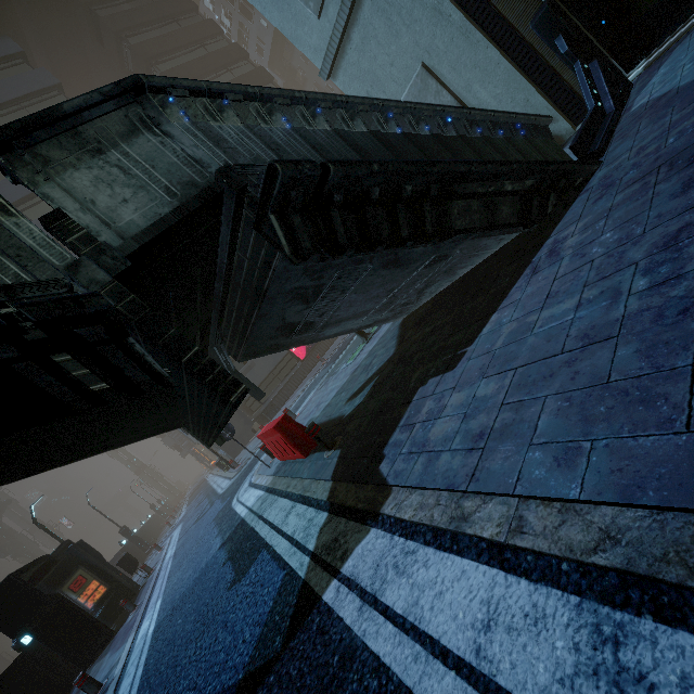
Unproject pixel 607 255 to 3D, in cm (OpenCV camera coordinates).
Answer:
(233, -82, 310)

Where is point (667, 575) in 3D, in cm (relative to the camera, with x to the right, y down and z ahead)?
(118, 84, 128)

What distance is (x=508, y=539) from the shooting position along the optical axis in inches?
75.9

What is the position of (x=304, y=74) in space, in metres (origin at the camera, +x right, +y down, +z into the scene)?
(-6.03, -38.39, 48.84)

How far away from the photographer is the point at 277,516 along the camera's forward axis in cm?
599

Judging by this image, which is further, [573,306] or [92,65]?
[92,65]

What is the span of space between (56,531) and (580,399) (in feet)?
270

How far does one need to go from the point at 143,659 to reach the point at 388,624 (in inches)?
284

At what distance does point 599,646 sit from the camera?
51.9 inches

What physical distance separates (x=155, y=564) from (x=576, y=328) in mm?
22010

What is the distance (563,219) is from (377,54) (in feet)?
25.0

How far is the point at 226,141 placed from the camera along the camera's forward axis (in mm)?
3266

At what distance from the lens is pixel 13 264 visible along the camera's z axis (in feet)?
7.66

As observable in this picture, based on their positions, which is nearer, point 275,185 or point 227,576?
point 275,185

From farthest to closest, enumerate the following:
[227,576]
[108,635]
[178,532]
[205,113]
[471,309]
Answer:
[178,532], [108,635], [227,576], [471,309], [205,113]

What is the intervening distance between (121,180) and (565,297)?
392 centimetres

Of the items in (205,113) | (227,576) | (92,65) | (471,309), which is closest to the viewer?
(205,113)

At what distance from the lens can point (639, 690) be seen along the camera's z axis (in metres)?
1.15

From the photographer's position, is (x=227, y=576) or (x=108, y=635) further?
(x=108, y=635)

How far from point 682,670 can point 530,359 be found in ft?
6.90

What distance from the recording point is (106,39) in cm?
2855

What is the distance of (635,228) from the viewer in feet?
9.96

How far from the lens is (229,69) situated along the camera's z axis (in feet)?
102
